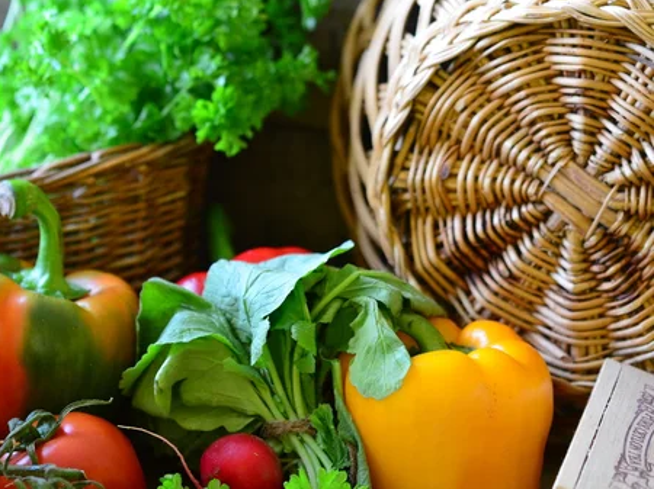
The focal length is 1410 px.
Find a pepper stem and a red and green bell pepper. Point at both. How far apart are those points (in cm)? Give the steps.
Pepper stem: pixel (48, 237), depth ≈ 57.8 cm
Red and green bell pepper: pixel (26, 328), depth ≈ 55.4 cm
Offset across the image ≈ 3.6 cm
Depth offset = 57.8 - 55.4 = 2.4 cm
Total distance = √(offset across the image² + depth offset²) = √(3.6² + 2.4²) = 4.3 cm
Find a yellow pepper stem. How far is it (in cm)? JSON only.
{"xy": [422, 331], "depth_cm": 54.5}
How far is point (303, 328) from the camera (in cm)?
52.9
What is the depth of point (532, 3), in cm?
54.8
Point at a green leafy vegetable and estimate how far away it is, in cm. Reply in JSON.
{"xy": [275, 353], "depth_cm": 55.0}
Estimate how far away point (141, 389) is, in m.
0.551
